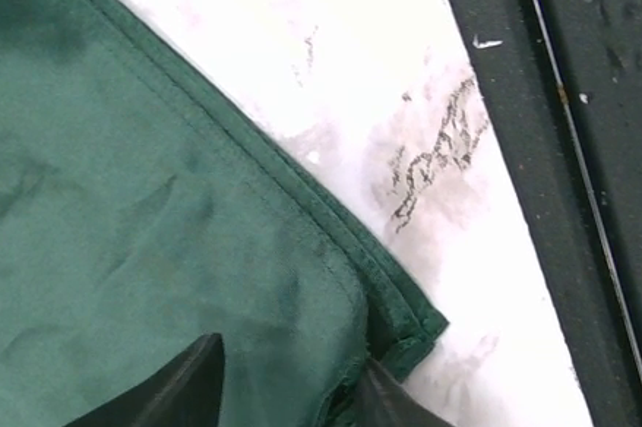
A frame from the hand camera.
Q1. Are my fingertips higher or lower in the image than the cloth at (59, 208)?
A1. lower

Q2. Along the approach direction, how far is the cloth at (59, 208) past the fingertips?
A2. 54 mm

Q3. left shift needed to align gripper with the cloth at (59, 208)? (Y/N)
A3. Y

